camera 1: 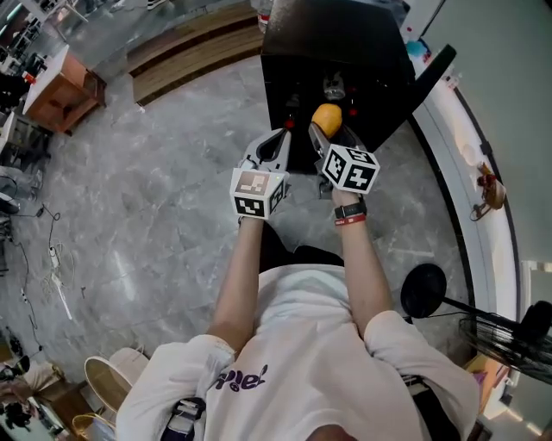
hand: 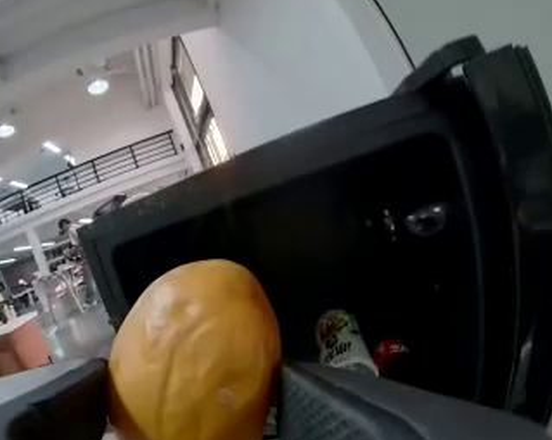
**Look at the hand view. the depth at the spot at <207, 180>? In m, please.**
Approx. 0.22 m.

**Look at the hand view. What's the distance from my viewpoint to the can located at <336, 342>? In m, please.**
Approx. 0.43 m.

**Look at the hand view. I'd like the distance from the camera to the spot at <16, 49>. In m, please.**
Approx. 1.25 m.

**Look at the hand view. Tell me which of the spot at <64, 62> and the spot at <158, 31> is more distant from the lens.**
The spot at <158, 31>.

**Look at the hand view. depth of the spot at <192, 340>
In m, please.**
Approx. 0.08 m.

